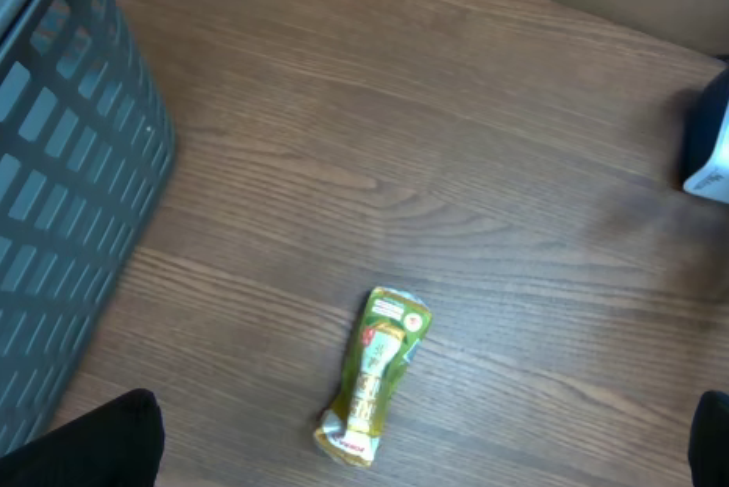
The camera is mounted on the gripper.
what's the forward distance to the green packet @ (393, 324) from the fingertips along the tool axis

The green packet @ (393, 324): 25.8 cm.

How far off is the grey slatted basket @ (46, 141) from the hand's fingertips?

Approximately 25.9 cm.

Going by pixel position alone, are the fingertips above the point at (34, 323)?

No.

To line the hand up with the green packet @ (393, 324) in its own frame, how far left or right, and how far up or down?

Shift 1.9 cm left and 16.3 cm down.

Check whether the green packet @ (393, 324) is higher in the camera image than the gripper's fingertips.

Yes.

